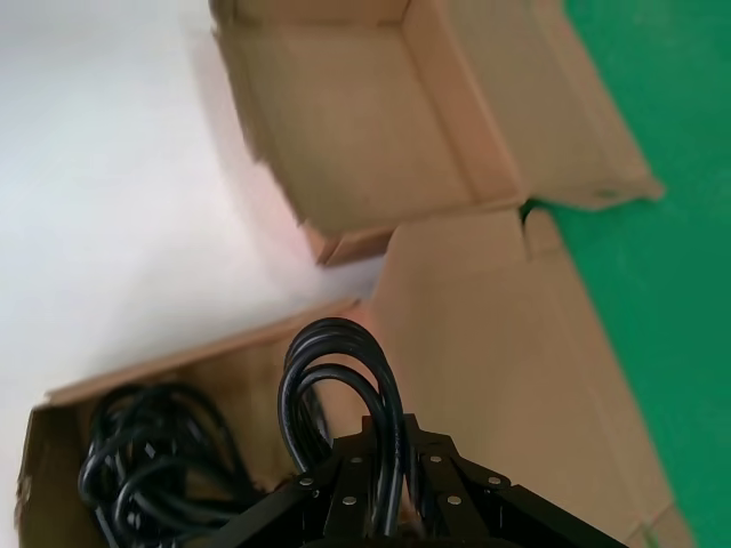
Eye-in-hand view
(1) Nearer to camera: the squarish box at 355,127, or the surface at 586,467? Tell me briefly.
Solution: It looks like the surface at 586,467 is nearer.
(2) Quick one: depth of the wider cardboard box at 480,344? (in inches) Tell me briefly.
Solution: Roughly 13.0 in.
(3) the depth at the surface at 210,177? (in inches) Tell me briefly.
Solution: The camera is 13.7 in from the surface at 210,177.
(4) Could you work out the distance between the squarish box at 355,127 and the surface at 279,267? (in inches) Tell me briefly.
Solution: Around 5.9 in, point to point.
